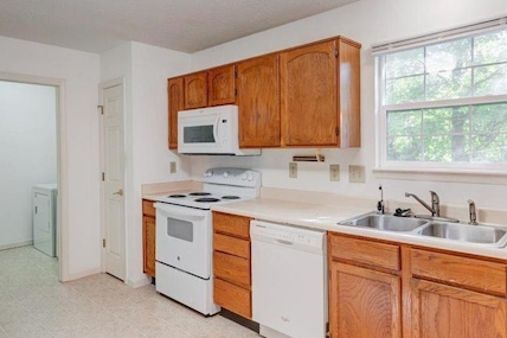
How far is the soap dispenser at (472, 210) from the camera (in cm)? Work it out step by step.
Endpoints: (471, 199), (472, 224)
Physical size ≈ 14.7 cm
Size in pixels = sqrt((472 - 471)^2 + (224 - 199)^2) = 25 px
Focal length ≈ 370 px
Distance = focal length * physical size / size in pixels = 370 * 14.7 / 25 = 217.6 cm
